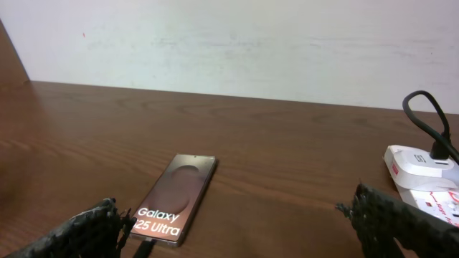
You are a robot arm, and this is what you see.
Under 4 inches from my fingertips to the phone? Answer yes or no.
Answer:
no
